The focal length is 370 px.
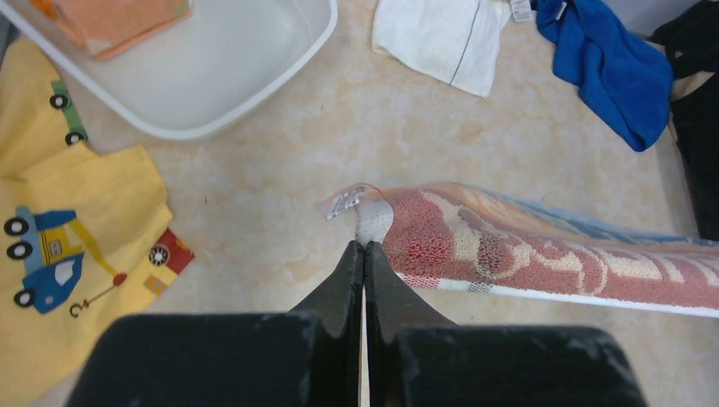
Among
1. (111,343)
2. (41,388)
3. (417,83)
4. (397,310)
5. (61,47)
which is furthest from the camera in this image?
(417,83)

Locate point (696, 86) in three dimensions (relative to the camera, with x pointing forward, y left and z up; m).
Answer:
(0.621, -0.567, 0.201)

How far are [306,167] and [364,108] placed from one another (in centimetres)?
11.9

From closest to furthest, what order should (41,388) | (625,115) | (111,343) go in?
(111,343)
(41,388)
(625,115)

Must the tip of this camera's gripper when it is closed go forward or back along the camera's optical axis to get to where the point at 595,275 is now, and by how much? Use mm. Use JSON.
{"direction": "forward", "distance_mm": 25}

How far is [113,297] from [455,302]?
384 mm

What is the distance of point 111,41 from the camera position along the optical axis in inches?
15.42

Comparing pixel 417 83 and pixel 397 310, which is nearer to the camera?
pixel 397 310

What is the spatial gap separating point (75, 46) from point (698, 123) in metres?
0.919

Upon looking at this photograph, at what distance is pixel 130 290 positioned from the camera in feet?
1.200

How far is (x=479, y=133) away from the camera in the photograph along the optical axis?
1.791 feet

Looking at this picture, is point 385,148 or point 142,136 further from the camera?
point 385,148

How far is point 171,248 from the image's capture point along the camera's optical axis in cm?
39.0

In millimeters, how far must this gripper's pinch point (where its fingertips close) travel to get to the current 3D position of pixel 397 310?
69

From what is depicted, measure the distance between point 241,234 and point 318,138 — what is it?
15.4 centimetres

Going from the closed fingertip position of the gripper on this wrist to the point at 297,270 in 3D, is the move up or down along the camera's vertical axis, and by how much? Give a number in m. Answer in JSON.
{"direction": "down", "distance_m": 0.059}

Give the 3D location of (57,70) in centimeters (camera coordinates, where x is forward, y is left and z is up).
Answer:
(40.8, 34.8, 15.0)

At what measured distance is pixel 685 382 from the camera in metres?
0.555

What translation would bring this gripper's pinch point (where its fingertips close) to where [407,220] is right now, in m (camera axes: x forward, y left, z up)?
(0.011, -0.018, 0.012)

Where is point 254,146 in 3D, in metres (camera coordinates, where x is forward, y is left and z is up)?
(0.448, 0.136, 0.070)

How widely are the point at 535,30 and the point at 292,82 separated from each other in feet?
1.450

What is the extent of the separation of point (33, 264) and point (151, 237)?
0.354ft

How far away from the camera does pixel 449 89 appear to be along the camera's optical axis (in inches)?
21.59

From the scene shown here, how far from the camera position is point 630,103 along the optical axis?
63.7cm

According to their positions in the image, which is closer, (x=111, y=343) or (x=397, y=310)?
(x=111, y=343)

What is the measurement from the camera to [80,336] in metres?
0.339

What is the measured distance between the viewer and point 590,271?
0.569 ft
